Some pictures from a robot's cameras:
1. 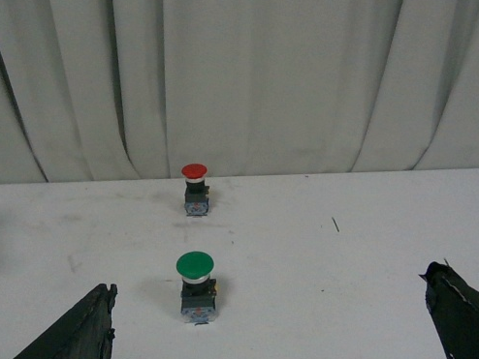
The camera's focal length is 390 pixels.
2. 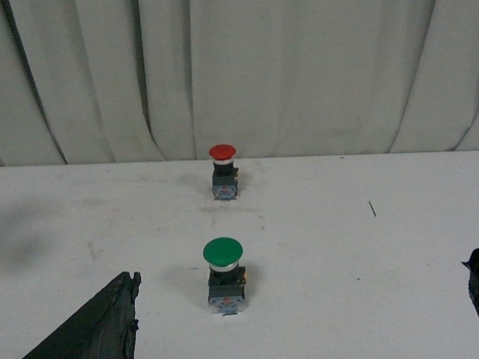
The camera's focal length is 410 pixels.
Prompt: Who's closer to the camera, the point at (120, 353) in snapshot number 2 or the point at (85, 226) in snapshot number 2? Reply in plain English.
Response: Of the point at (120, 353) in snapshot number 2 and the point at (85, 226) in snapshot number 2, the shallower in depth is the point at (120, 353) in snapshot number 2.

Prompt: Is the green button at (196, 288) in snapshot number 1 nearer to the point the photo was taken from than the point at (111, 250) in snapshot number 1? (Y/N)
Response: Y

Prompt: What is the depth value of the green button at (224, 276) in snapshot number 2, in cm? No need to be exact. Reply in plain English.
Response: The image puts the green button at (224, 276) in snapshot number 2 at a depth of 39 centimetres.

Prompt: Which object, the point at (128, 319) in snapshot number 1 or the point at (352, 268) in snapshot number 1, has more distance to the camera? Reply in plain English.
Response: From the camera's viewpoint, the farther of the point at (128, 319) in snapshot number 1 and the point at (352, 268) in snapshot number 1 is the point at (352, 268) in snapshot number 1.

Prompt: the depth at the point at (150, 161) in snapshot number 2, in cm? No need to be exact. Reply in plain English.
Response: The point at (150, 161) in snapshot number 2 has a depth from the camera of 72 centimetres.

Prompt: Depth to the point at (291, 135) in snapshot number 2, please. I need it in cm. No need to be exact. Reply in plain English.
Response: The image puts the point at (291, 135) in snapshot number 2 at a depth of 68 centimetres.

